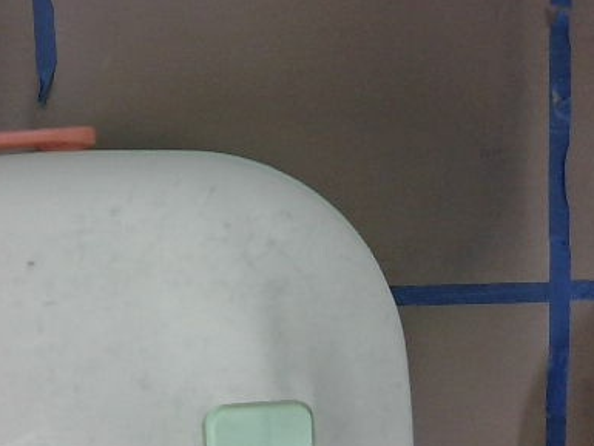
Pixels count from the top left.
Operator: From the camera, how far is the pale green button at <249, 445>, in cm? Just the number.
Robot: 16.7
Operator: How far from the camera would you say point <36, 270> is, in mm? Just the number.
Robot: 164
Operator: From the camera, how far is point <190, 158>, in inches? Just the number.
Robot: 7.1
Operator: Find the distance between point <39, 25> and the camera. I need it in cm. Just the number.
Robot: 33.8
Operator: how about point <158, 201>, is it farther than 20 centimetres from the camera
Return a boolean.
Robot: false
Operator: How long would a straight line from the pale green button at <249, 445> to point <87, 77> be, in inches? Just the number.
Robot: 9.1
